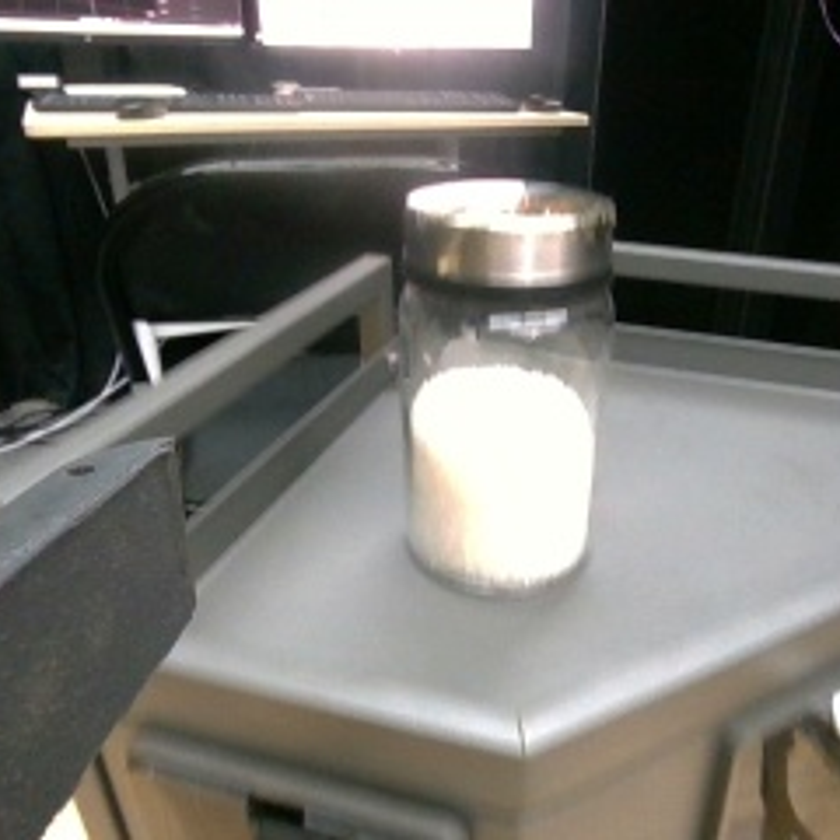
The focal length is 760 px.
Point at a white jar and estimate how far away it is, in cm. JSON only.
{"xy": [502, 397], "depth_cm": 19.1}
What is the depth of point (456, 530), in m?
0.21
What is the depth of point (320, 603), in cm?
21.6
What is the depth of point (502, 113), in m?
1.60
